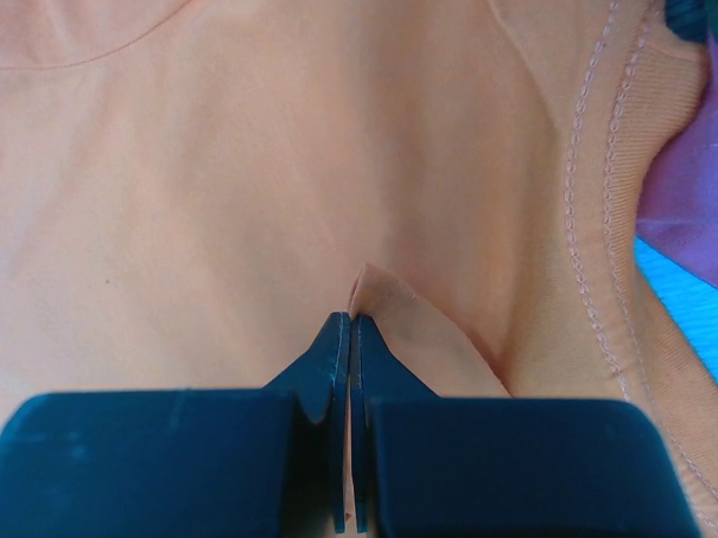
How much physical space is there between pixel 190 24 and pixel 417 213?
4.17 inches

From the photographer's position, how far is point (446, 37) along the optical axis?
13.4 cm

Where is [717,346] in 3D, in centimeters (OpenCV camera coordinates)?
(10.3, 2.2, 13.2)

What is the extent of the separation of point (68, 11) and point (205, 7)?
6.8cm

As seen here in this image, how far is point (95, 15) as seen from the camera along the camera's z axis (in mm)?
180

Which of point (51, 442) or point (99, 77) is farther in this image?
point (99, 77)

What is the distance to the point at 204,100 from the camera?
172 millimetres

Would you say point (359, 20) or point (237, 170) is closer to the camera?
point (359, 20)

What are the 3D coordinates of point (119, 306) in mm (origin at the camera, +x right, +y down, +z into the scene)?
(-119, 19, 229)

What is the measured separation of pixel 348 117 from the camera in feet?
0.491

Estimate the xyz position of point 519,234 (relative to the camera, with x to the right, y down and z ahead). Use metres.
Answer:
(0.049, -0.011, 0.140)

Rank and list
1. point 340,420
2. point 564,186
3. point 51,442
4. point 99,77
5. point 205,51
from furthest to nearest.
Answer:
point 99,77 → point 205,51 → point 564,186 → point 340,420 → point 51,442

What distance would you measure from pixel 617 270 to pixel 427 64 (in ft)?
0.262

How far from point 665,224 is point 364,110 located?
3.60 inches

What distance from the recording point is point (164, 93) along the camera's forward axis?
7.02 inches

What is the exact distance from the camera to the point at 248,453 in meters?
0.033

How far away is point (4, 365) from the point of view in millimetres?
292

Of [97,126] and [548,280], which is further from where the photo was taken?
[97,126]

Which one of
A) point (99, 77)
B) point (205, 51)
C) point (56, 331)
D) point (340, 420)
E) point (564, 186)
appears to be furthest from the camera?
point (56, 331)

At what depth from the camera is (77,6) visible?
18.2cm

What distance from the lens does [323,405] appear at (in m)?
0.074

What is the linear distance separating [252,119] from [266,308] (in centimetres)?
7.5

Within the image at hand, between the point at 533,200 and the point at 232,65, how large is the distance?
4.42 inches
